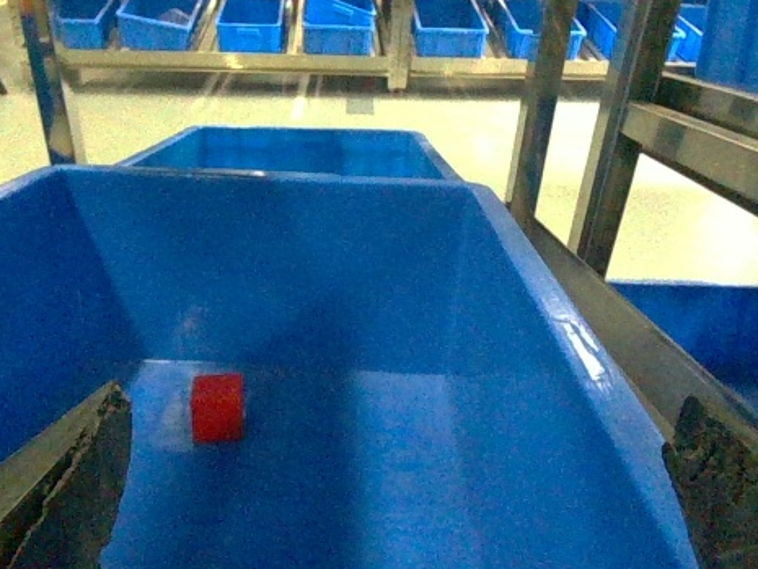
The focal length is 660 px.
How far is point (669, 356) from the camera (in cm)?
55.1
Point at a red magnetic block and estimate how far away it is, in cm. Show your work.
Position in the image: (215, 392)
Edge pixels: (215, 376), (218, 441)
Apparent span = √((218 − 215)² + (441 − 376)²) = 65 px
Physical span ≈ 4.6 cm
Distance = focal length × physical span ÷ apparent span = 660 × 4.6 ÷ 65 = 46.7 cm
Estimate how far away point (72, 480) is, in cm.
7.9
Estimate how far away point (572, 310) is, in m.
0.295
